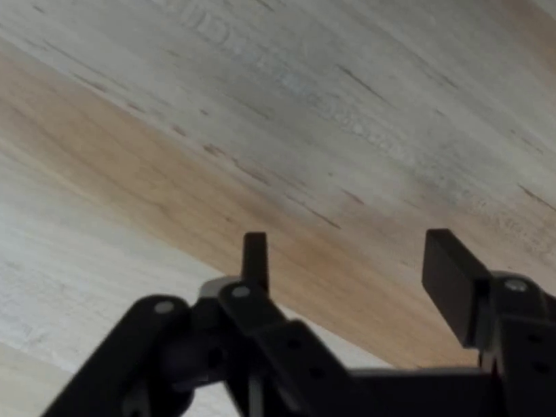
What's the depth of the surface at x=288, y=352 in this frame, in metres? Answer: 0.094 metres, roughly.
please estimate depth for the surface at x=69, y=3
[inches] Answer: I'd say 5.8 inches.
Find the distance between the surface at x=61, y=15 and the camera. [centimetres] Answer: That's 14.7 centimetres.
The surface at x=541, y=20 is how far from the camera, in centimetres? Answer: About 16.5 centimetres from the camera.
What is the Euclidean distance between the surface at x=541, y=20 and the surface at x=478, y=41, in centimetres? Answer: Estimated: 2.1 centimetres.
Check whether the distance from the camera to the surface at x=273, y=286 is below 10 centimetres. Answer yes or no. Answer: No.
